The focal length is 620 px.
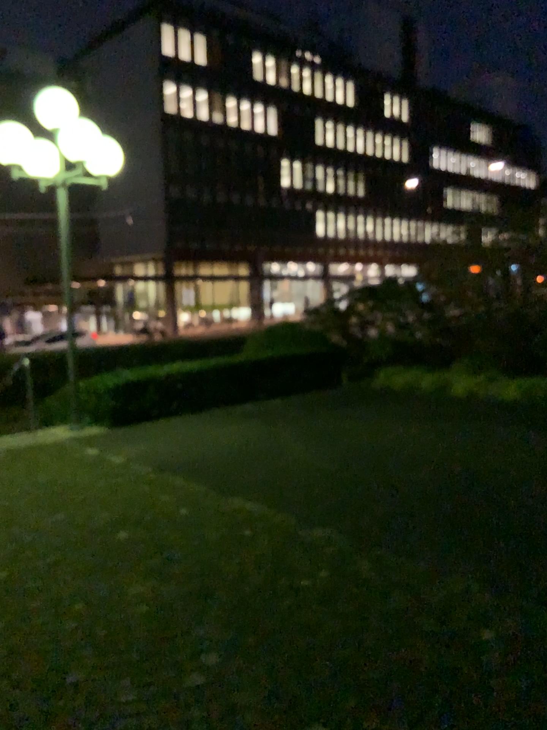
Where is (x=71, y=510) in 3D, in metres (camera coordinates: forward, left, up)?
(4.73, 1.54, -1.17)

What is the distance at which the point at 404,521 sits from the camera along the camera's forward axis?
4.28 m

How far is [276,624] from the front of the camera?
9.76 ft

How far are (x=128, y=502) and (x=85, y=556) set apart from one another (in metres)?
1.04

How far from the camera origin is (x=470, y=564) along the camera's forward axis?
3592 millimetres

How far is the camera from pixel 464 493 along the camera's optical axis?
4.82 meters

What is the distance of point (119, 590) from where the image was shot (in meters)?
3.37

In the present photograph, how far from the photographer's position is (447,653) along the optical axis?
2.69 meters

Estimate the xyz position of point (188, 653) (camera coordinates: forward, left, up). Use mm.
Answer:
(2752, 375, -1316)

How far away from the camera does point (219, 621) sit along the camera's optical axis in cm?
302

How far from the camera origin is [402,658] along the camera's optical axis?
8.73ft

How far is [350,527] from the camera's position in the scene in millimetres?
4215

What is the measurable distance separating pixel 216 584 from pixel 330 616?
0.70 metres

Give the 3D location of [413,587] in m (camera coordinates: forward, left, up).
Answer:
(3.31, -0.75, -1.23)
